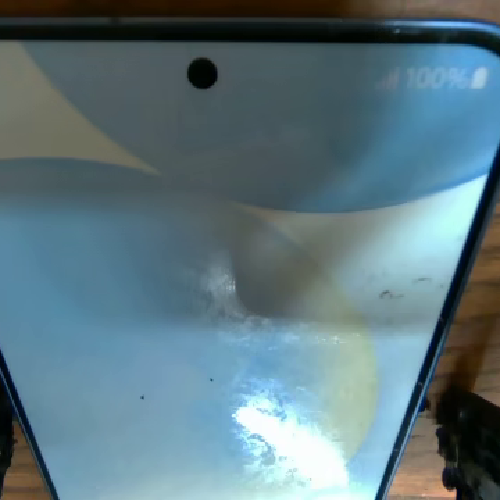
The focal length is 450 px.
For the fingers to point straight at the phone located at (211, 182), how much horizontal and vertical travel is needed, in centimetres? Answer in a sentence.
The lateral and vertical move bringing the gripper in line with the phone is 0.2 cm left and 5.3 cm up.
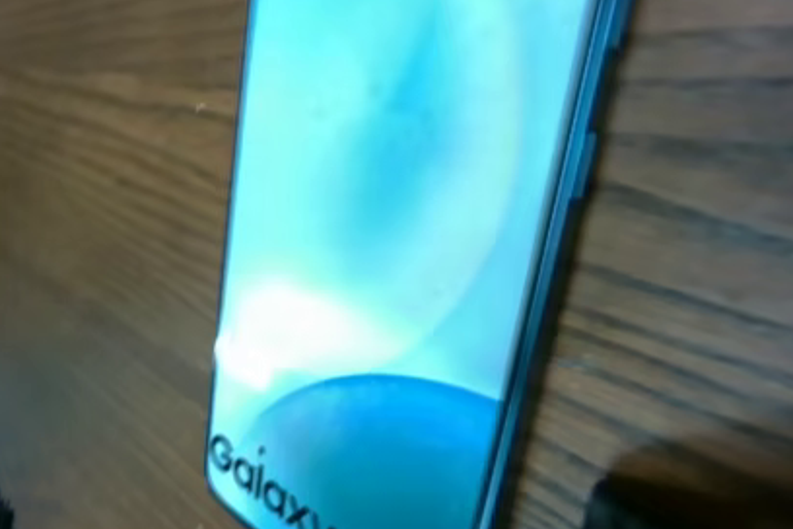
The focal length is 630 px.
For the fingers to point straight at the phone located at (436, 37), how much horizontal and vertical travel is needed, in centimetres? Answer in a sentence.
The lateral and vertical move bringing the gripper in line with the phone is 2.1 cm right and 6.4 cm up.
